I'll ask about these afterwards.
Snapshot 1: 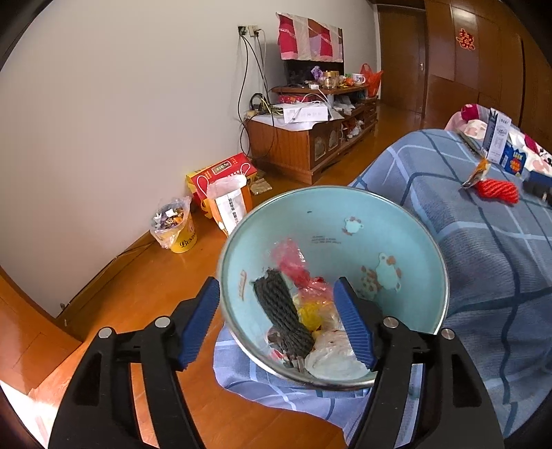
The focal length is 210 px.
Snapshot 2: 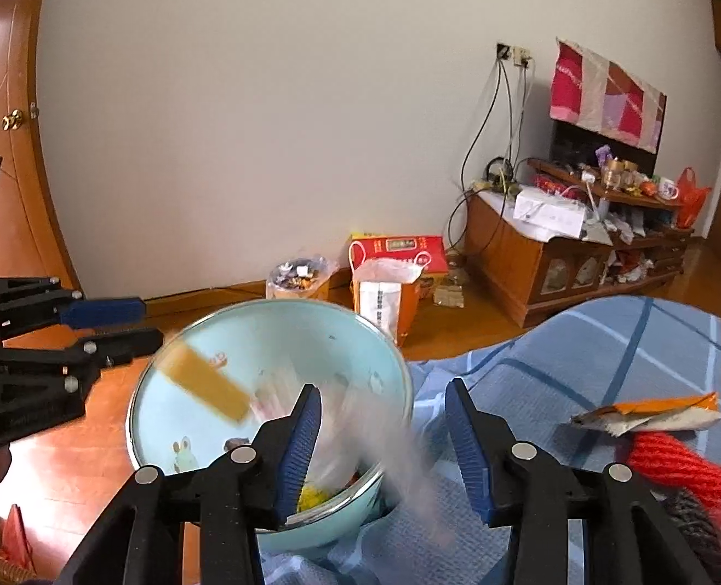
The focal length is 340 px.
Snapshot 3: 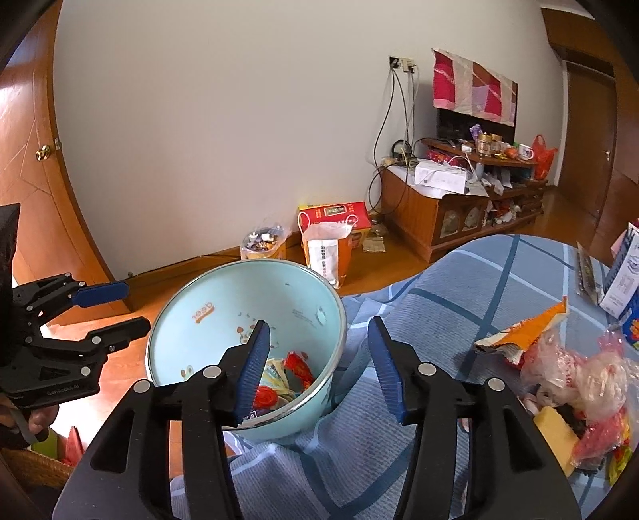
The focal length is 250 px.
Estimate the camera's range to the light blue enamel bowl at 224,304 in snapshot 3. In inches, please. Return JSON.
{"value_in": 13.4}
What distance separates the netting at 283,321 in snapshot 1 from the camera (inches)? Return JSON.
{"value_in": 9.1}
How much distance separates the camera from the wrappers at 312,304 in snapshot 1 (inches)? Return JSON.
{"value_in": 10.7}
